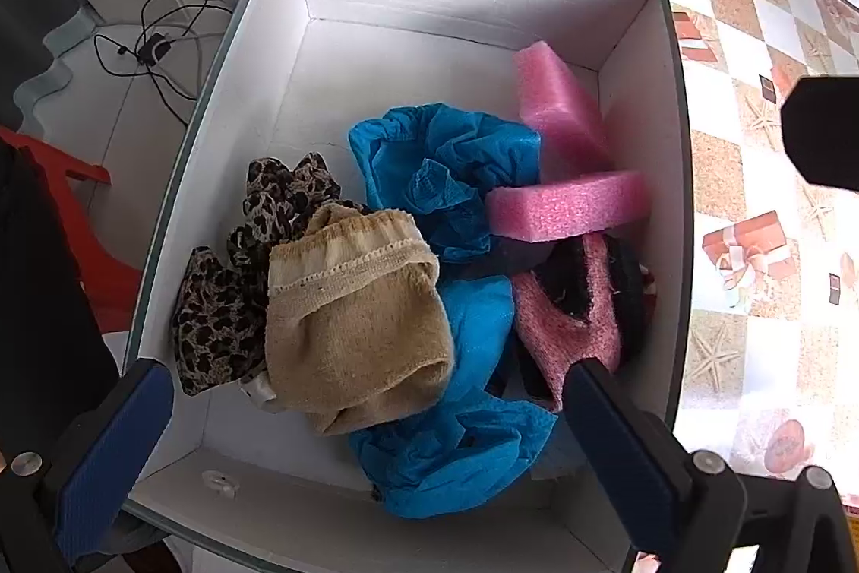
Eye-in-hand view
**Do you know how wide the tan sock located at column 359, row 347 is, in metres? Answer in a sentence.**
To fit around the tan sock located at column 359, row 347, the fingers should spread 0.064m.

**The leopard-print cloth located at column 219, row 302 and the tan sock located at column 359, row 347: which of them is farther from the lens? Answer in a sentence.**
In terms of distance to the camera, between the leopard-print cloth located at column 219, row 302 and the tan sock located at column 359, row 347 the larger belongs to the leopard-print cloth.

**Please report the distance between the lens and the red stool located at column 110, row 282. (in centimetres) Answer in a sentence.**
The distance from the camera to the red stool located at column 110, row 282 is 61.0cm.

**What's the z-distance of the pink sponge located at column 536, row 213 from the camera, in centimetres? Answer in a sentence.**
Looking through the camera, the pink sponge located at column 536, row 213 is about 17.4cm away.

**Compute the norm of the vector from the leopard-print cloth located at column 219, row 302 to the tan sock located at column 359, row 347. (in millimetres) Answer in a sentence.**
A string stretched from the leopard-print cloth located at column 219, row 302 to the tan sock located at column 359, row 347 would measure 65mm.

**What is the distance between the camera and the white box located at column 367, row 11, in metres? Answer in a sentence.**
The z-distance from the camera to the white box located at column 367, row 11 is 0.276m.

